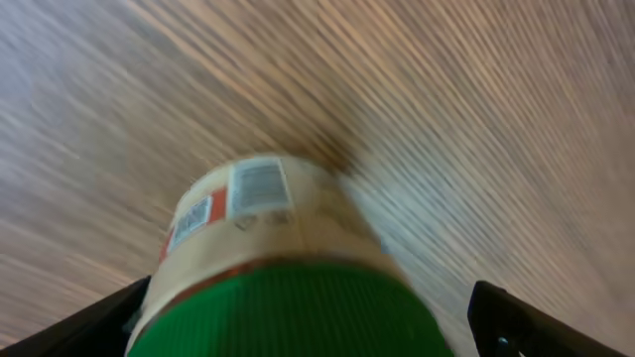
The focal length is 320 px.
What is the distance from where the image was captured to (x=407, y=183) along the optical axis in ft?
0.427

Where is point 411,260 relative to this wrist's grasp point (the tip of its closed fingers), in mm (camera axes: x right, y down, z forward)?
(45, 3, 53)

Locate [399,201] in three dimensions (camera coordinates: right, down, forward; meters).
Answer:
(0.035, 0.010, 0.133)

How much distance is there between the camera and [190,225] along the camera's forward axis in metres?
0.083

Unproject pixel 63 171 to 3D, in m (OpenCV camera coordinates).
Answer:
(-0.079, -0.002, 0.101)

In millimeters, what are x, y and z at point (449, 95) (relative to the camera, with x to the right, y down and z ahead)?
(50, -30, 119)

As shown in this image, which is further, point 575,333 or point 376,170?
point 376,170

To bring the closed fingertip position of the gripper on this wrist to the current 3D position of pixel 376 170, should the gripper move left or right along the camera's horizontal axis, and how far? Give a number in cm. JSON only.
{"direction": "right", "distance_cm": 2.4}

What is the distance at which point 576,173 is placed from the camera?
148mm

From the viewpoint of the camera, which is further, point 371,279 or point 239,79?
point 239,79

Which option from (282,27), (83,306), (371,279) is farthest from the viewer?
(83,306)

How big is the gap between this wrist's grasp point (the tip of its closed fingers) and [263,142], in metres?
0.052

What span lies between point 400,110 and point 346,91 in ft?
0.072

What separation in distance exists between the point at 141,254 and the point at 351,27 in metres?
0.108

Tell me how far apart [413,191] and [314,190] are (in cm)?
5.7

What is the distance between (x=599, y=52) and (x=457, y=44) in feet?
0.206

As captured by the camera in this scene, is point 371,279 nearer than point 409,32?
Yes

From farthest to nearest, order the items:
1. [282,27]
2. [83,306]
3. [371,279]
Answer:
[83,306] > [282,27] > [371,279]

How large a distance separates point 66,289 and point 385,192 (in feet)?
0.410

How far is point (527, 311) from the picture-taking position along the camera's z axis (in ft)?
0.235

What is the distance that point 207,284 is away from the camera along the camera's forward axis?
5.9cm

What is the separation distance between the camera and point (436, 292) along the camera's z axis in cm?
15.9

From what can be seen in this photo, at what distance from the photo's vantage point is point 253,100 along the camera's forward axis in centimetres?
10.5

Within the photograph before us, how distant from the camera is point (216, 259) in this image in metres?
0.065

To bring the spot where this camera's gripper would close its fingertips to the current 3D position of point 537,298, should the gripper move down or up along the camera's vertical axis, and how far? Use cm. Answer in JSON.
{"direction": "down", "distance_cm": 3.4}

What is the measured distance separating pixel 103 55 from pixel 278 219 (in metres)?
0.070

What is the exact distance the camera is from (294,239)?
0.068 meters
